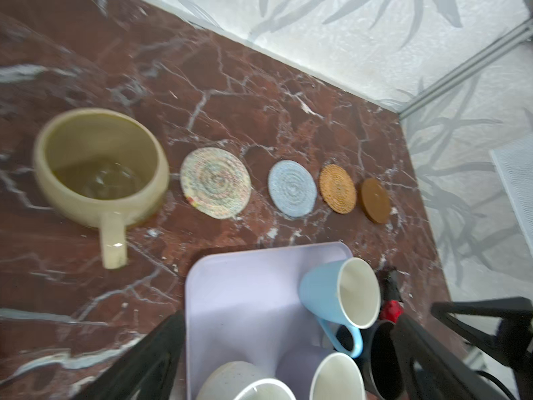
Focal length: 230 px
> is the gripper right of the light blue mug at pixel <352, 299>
no
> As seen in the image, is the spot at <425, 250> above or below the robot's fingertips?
above
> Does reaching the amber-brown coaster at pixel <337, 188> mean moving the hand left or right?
right
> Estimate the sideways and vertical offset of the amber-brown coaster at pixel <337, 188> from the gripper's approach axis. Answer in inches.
4.4 inches to the right, 4.5 inches down
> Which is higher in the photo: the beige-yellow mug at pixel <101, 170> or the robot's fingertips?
the beige-yellow mug at pixel <101, 170>
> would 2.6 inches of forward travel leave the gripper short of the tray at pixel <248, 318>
yes
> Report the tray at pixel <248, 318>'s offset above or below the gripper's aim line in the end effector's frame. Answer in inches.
7.6 inches down
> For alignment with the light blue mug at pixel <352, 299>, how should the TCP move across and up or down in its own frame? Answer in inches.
4.0 inches to the right, 7.8 inches down
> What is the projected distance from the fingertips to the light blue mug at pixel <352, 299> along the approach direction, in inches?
7.2 inches
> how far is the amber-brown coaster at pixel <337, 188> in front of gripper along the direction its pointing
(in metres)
0.389 metres
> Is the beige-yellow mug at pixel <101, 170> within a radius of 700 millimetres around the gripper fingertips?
yes
